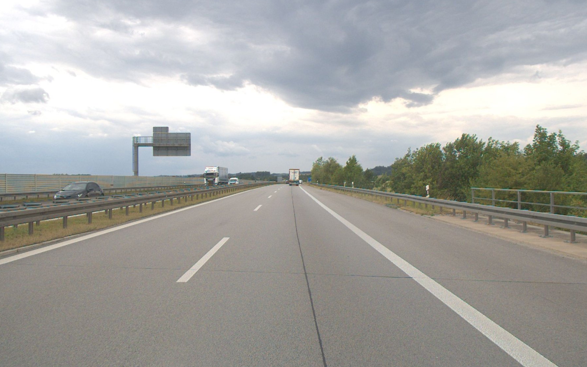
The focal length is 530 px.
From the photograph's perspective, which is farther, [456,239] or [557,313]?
[456,239]

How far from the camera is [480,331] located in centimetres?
558

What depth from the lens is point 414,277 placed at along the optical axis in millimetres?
8459

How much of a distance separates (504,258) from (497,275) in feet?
6.95

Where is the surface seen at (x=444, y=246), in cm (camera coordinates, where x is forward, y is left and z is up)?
(1256, -358, -141)

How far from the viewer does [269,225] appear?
17.6 metres

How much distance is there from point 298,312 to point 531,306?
2.94 m

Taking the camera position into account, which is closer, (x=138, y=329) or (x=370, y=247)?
(x=138, y=329)

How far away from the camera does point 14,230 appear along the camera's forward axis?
13.9 metres

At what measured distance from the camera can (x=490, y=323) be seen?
18.8ft

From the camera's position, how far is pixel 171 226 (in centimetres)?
1642

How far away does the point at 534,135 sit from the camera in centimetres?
2995

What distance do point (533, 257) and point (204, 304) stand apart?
7.38 m

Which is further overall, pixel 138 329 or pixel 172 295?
pixel 172 295

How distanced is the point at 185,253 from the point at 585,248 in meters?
8.66

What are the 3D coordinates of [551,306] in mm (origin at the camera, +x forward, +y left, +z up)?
(6556, -3189, -1457)

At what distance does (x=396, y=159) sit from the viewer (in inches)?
1782

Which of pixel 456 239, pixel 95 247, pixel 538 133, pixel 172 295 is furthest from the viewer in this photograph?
pixel 538 133

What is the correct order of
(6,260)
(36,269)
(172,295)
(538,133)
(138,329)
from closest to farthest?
(138,329)
(172,295)
(36,269)
(6,260)
(538,133)

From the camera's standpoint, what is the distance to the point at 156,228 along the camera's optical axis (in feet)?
52.5

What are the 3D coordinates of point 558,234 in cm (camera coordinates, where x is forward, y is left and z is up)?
(1430, -717, -132)

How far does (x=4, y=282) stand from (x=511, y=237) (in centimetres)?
1218

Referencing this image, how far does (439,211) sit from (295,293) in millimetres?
18091
